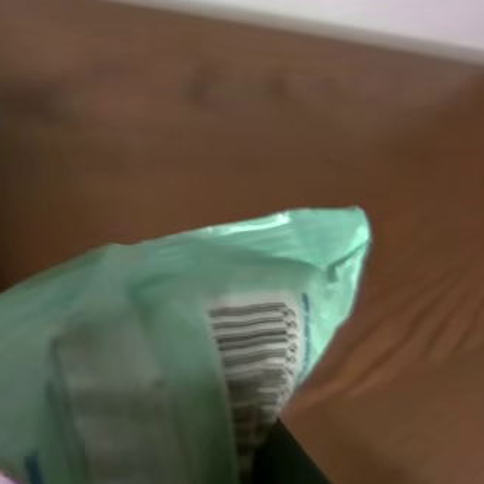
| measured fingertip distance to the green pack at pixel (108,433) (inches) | 1.1 |
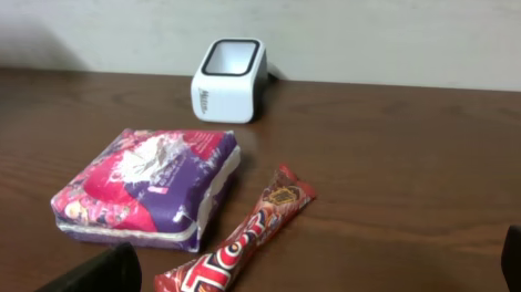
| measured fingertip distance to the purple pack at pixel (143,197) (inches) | 9.3 |
